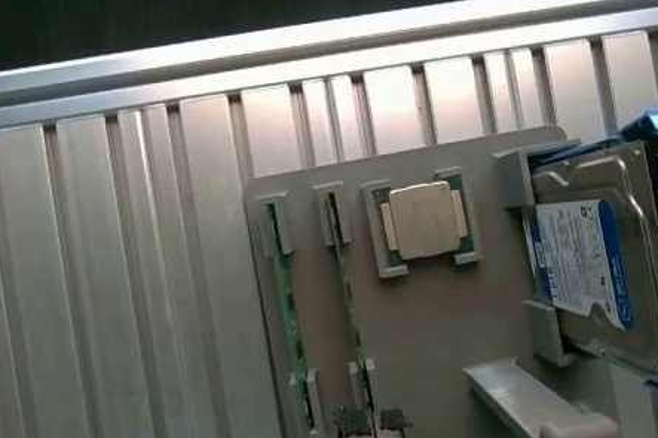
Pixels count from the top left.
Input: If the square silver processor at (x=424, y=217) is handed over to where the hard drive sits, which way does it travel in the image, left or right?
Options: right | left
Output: right
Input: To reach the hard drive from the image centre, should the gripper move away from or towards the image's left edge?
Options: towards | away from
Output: away from
